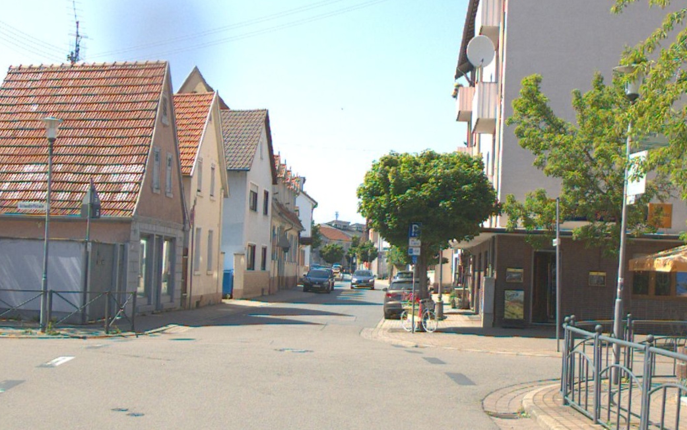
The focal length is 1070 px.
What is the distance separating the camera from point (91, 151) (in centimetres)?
3266

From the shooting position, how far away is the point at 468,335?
2887 centimetres

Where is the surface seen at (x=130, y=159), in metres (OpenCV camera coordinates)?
(-6.35, -1.58, 32.00)

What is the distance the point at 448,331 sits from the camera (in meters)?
30.2

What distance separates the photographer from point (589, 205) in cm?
2671

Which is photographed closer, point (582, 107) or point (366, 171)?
point (582, 107)

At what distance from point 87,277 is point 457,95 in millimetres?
29065

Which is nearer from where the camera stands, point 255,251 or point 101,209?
point 101,209

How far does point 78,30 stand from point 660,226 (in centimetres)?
1993

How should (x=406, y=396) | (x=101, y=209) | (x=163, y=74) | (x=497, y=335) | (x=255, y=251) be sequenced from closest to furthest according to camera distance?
(x=406, y=396) → (x=497, y=335) → (x=101, y=209) → (x=163, y=74) → (x=255, y=251)

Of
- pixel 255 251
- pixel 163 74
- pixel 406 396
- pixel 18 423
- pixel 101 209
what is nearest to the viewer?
pixel 18 423

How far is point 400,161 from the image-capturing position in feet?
103

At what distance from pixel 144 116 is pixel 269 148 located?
24.4m

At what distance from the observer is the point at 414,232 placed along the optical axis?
30.3 metres

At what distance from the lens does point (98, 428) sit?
10.8 metres

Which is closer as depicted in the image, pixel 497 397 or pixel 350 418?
pixel 350 418

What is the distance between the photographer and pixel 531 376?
17043 millimetres

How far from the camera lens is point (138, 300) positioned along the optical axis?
1241 inches

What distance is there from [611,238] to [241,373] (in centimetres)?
1382

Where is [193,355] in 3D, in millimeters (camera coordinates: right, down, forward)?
(-2598, 2314, 18413)

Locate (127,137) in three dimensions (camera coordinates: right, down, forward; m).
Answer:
(-6.59, -2.23, 32.58)

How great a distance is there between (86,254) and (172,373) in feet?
37.8

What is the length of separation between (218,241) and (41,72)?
35.7ft
